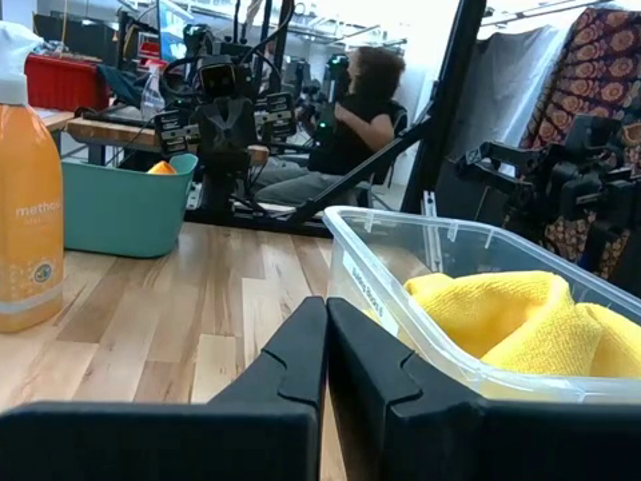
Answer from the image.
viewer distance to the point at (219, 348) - 42 cm
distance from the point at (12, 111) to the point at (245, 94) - 33 cm
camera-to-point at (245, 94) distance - 61 cm
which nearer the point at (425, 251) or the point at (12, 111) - the point at (12, 111)
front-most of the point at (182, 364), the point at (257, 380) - the point at (257, 380)
